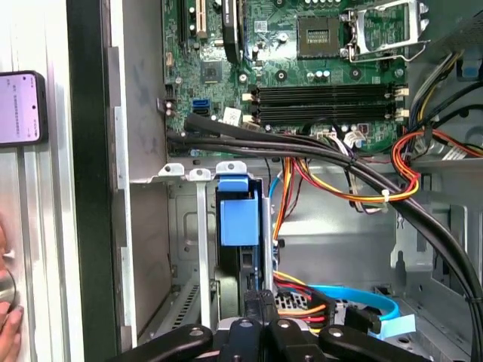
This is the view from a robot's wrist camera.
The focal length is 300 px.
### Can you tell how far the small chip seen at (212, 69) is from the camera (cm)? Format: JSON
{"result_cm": 30.5}

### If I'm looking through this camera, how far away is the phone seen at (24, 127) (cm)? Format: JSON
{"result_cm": 32.0}

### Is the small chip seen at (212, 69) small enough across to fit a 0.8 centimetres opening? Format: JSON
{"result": false}

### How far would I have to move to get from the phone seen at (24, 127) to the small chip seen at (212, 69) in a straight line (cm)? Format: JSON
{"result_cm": 21.3}

